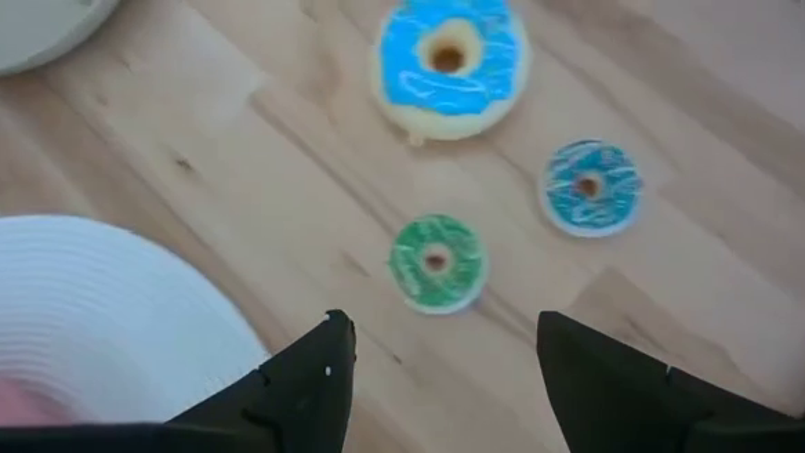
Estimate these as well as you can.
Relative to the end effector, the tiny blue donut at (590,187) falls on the right.
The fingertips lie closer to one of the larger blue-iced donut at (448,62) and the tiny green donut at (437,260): the tiny green donut.
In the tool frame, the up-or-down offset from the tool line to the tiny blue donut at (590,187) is 0.9 cm up.
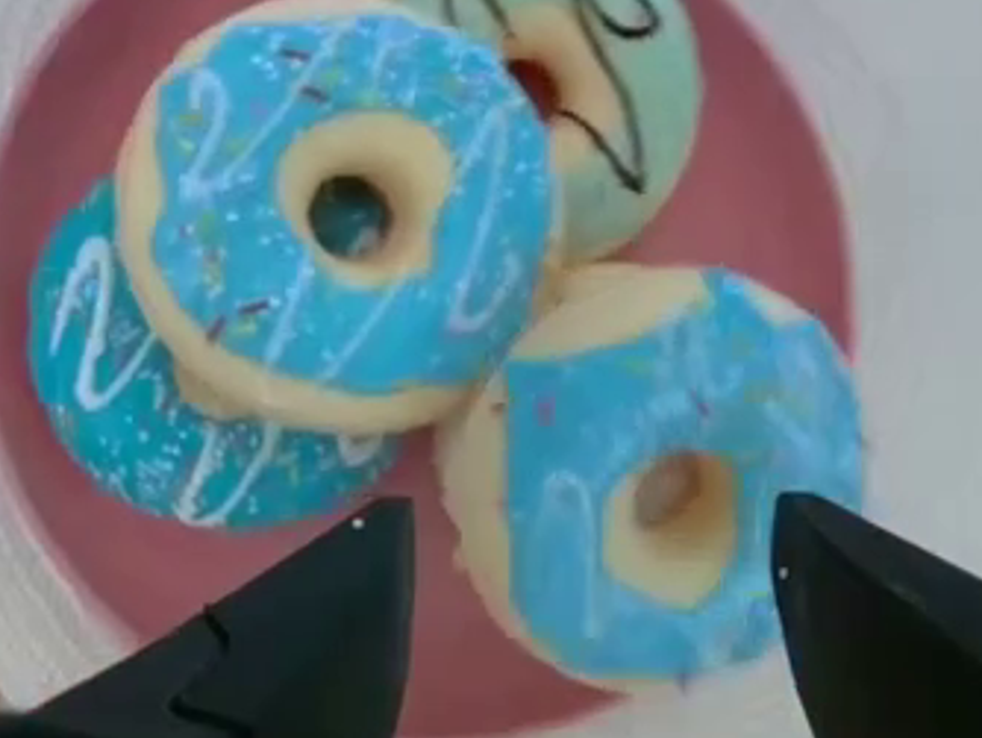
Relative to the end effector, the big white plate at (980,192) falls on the right.
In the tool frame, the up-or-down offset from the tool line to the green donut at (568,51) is 5.1 cm up.
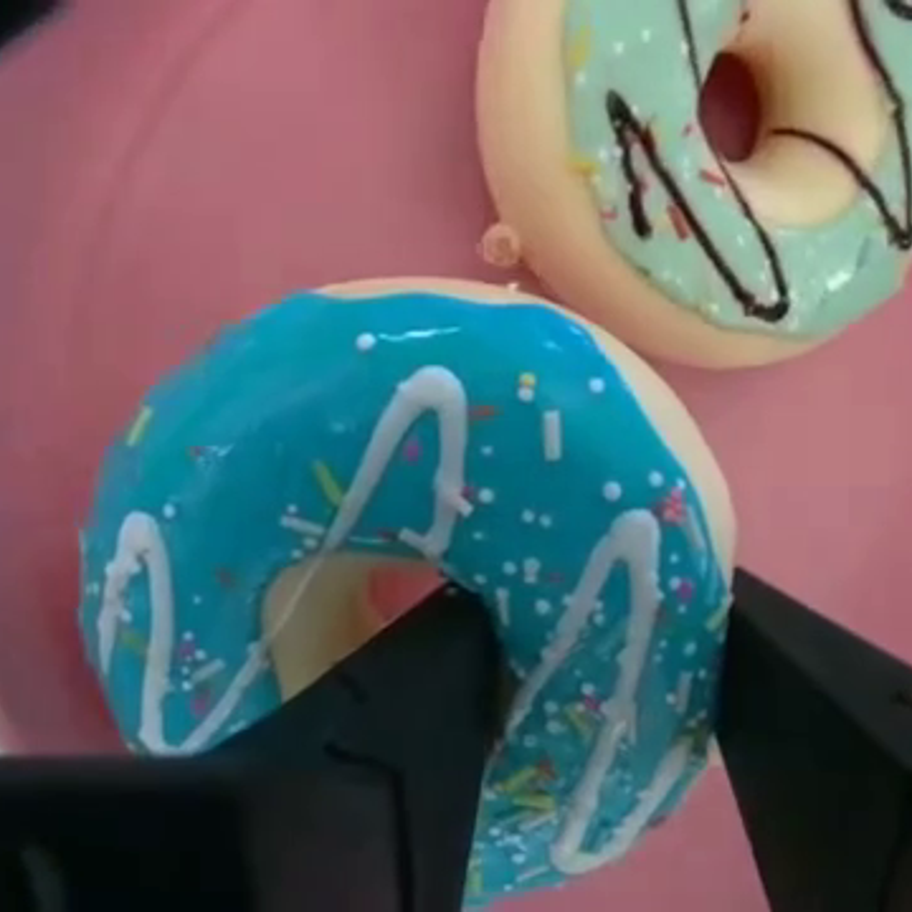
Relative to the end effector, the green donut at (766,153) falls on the right.
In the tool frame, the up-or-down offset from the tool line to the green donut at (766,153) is 5.7 cm up.
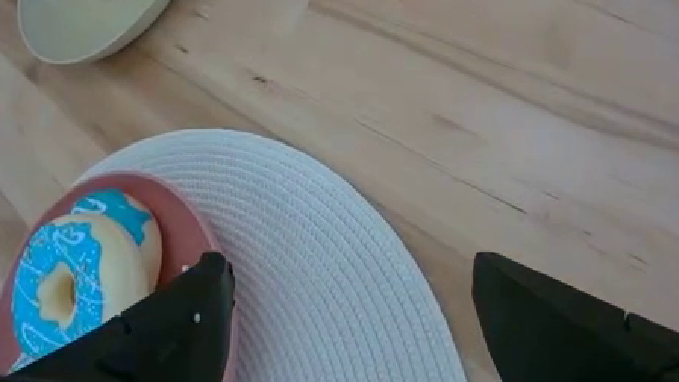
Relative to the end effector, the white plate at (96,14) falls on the left.
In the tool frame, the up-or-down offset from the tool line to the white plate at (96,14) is 4.8 cm up.
